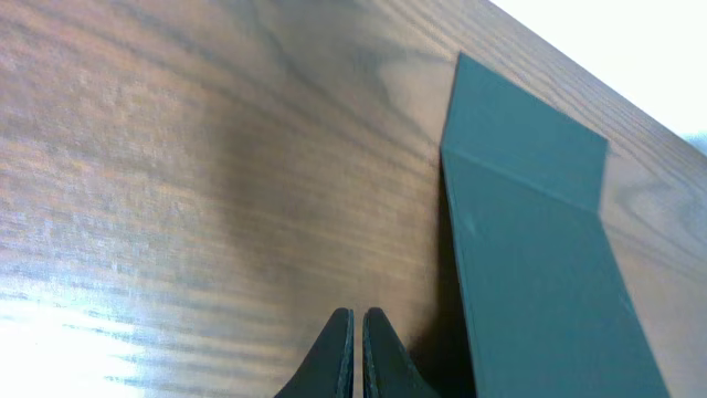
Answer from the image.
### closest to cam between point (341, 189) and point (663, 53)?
Point (341, 189) is closer.

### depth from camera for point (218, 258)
I'd estimate 19.1 cm.

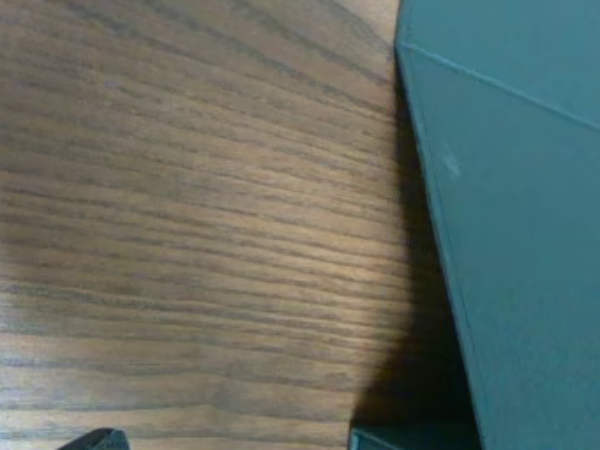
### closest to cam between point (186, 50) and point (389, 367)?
Point (186, 50) is closer.

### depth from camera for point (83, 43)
I'd estimate 19.5 cm.

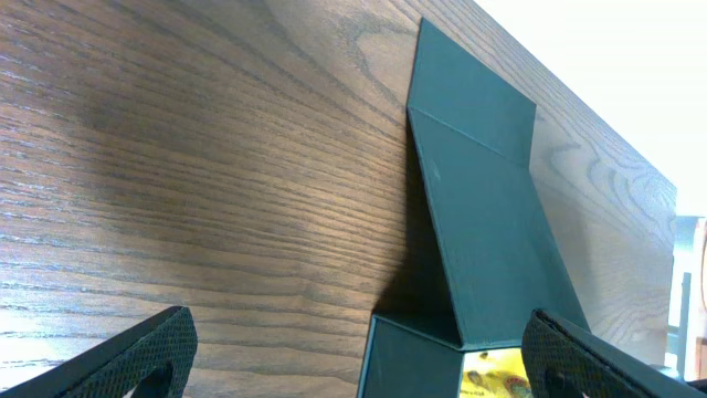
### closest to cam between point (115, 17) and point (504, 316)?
Point (115, 17) is closer.

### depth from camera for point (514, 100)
I'd estimate 38.6 cm.

